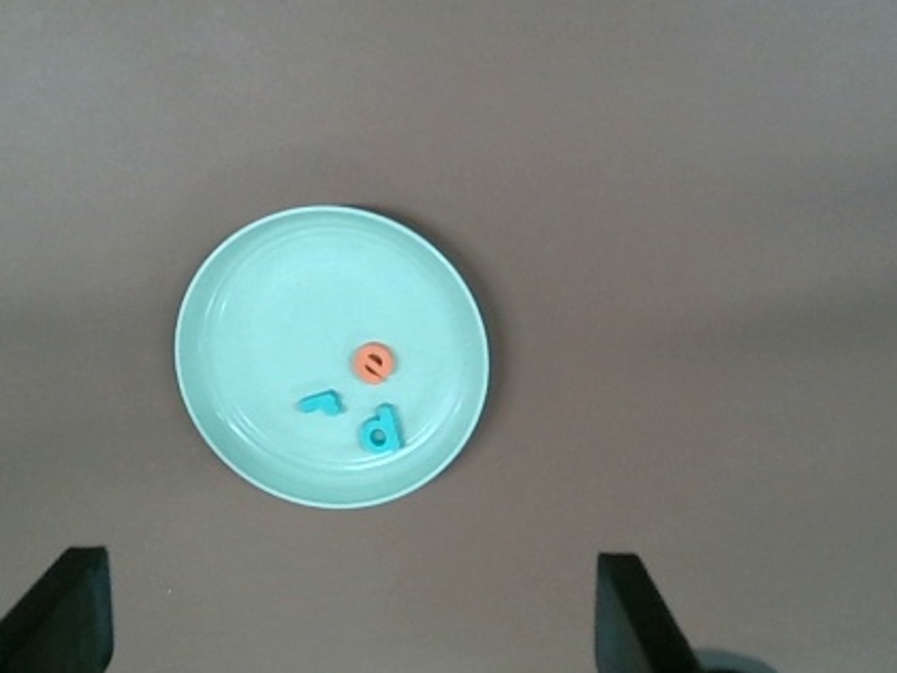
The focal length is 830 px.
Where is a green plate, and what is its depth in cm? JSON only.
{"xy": [317, 283], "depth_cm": 52.7}
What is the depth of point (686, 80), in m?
0.484
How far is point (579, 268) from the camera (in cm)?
51.3
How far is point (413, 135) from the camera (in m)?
0.506
